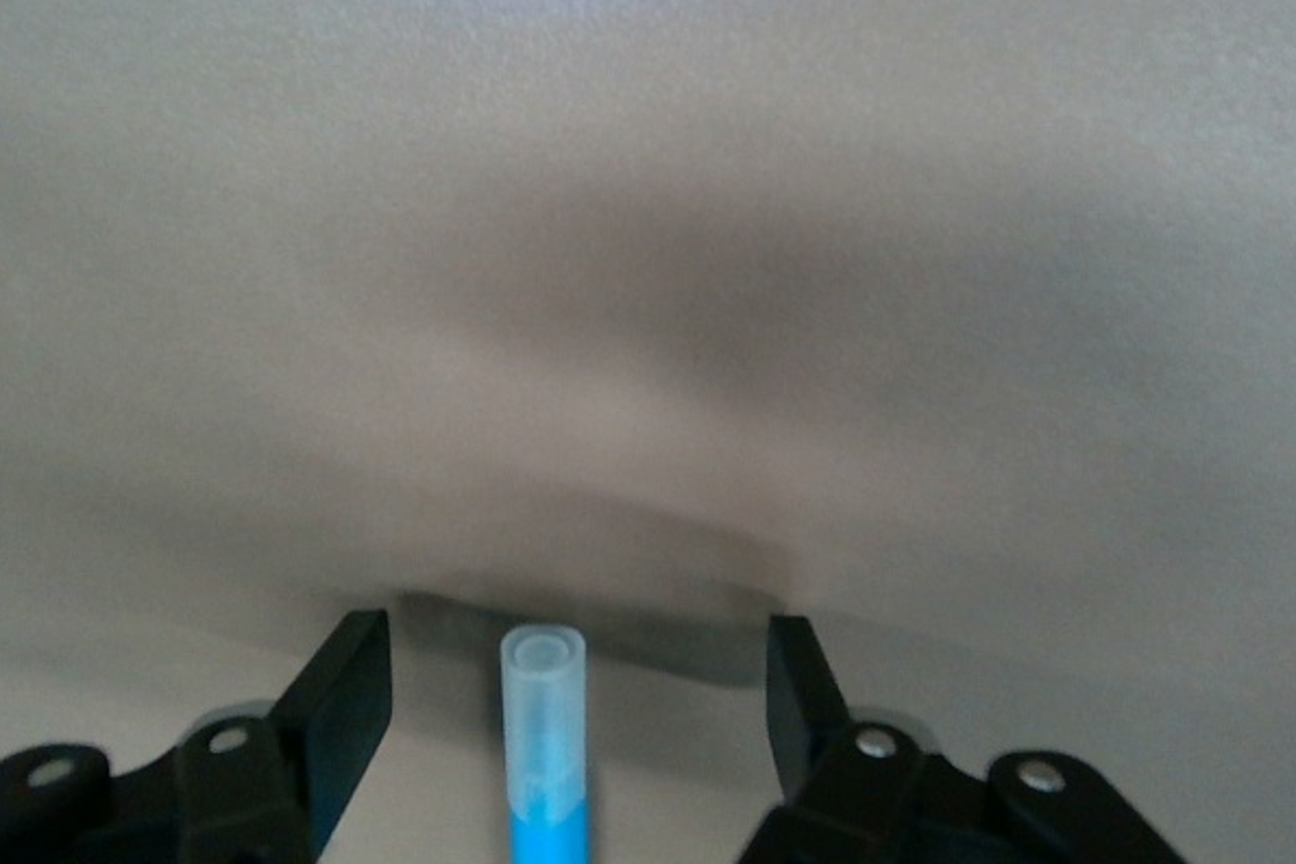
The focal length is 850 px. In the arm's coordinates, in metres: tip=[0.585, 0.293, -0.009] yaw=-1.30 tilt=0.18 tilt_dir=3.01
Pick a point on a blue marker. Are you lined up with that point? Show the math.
Blue marker: at (543, 745)
Spot straight below the gripper: (585, 651)
Offset right in the picture ≈ -0.005 m
Offset up in the picture ≈ -0.008 m
Picture right, in the arm's axes = (cos(yaw), sin(yaw)) = (cos(-1.30), sin(-1.30)) = (0.267, -0.964)
Picture up, in the arm's axes = (-sin(yaw), cos(yaw)) = (0.964, 0.267)
Move = offset right × picture right + offset up × picture up = -0.005 × (0.267, -0.964) + (-0.008) × (0.964, 0.267) = (-0.009, 0.003) m
Target = tip + move = (0.585, 0.293) + (-0.009, 0.003) = (0.576, 0.296) m
Distance to move = √((-0.009)² + 0.003²) = 0.009 m
Lined up (within 0.02 m)? 0.009 < 0.02, so yes
